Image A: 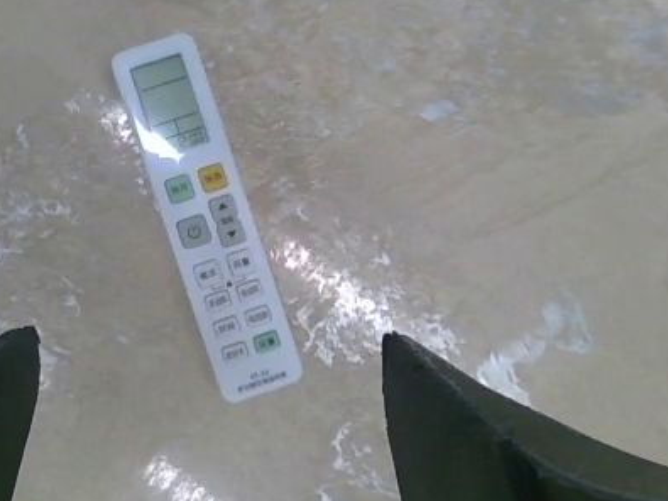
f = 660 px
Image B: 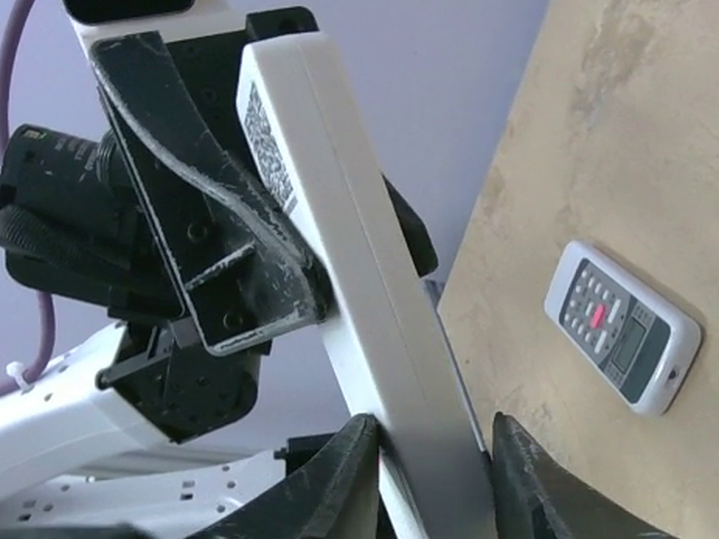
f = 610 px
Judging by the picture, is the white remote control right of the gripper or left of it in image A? left
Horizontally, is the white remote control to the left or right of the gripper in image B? right
